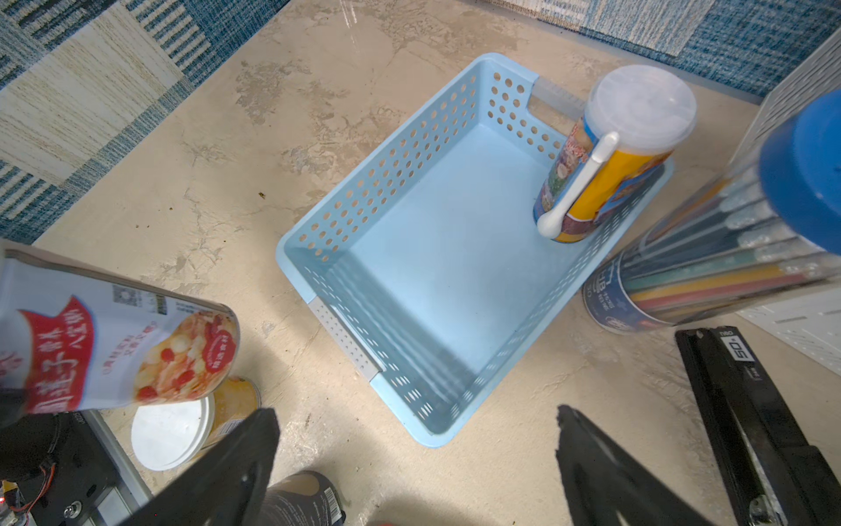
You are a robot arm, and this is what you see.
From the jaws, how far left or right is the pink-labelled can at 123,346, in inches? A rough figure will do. Roughly 6 in left.
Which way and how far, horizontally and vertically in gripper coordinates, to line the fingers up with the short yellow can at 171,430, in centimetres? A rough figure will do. You'd move 20 cm left and 13 cm down.
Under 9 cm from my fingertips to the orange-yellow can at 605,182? no
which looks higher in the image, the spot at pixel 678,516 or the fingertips The fingertips are higher in the image.
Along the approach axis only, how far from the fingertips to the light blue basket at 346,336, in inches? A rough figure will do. It's 5 in.
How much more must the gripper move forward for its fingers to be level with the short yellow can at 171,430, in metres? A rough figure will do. Around 0.09 m forward.
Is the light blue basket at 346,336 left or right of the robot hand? Going by the photo, left.
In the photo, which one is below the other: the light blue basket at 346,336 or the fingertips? The fingertips appear below the light blue basket at 346,336 in the photo.
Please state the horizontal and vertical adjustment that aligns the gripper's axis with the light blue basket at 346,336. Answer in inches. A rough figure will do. You'd move 2 in left and 3 in down.
